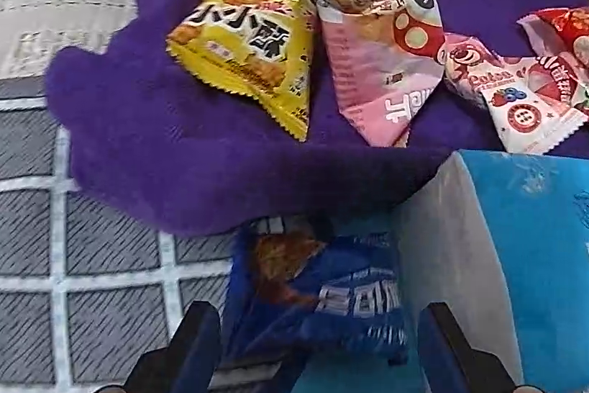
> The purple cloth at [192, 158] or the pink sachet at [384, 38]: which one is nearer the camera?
The purple cloth is the nearer one.
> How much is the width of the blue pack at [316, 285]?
My estimate is 0.057 meters.
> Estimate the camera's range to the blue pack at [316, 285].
0.139 meters or so.
